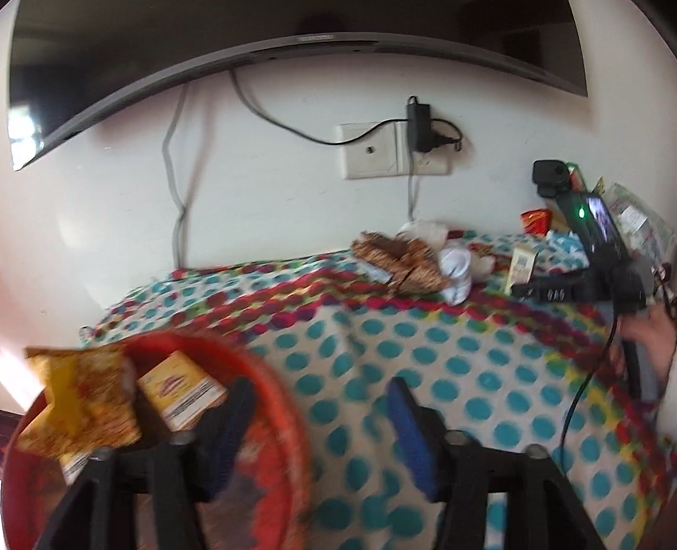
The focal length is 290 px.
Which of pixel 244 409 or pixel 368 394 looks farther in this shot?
pixel 368 394

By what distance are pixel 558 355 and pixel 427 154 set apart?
1.095ft

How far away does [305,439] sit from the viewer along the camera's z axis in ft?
0.505

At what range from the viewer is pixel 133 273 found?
43.0 centimetres

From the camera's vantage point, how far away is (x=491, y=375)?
225mm

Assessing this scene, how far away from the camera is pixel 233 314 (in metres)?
0.342

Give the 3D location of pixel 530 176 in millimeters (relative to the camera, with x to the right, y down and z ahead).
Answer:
(378, -202, 451)

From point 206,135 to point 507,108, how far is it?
498mm

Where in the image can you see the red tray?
[273,487]

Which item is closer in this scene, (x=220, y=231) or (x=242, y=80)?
(x=242, y=80)

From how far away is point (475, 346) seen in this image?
0.260 metres

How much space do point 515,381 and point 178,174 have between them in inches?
19.76

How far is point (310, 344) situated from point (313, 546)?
0.193 meters

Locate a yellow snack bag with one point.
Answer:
(78, 407)

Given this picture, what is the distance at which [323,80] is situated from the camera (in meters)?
0.345

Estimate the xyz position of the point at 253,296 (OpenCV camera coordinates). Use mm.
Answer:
(-113, 28, 372)

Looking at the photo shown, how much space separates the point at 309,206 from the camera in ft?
1.423

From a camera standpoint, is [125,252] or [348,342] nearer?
[348,342]

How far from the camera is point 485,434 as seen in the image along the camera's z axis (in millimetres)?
175

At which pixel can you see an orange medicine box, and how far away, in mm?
[182, 395], 192 mm
